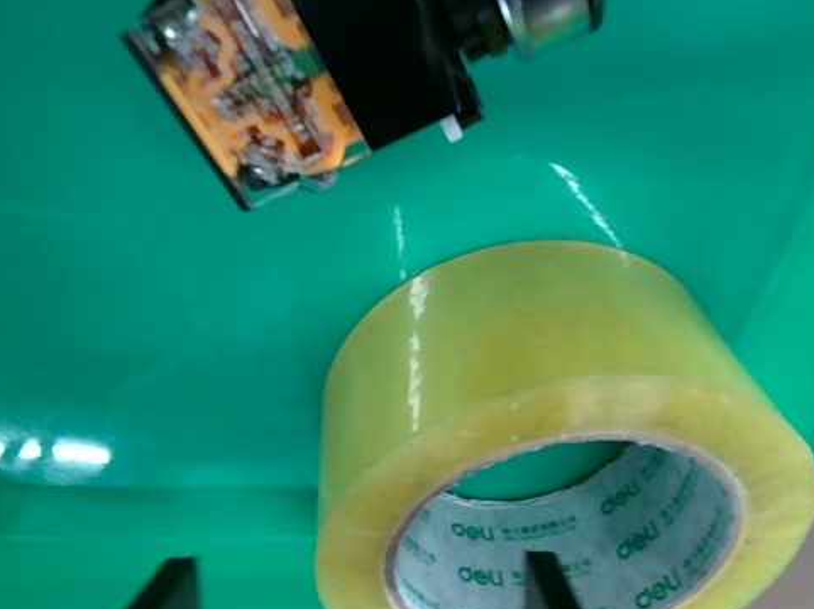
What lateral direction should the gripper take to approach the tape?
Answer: Right
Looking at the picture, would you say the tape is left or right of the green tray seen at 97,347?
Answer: Right
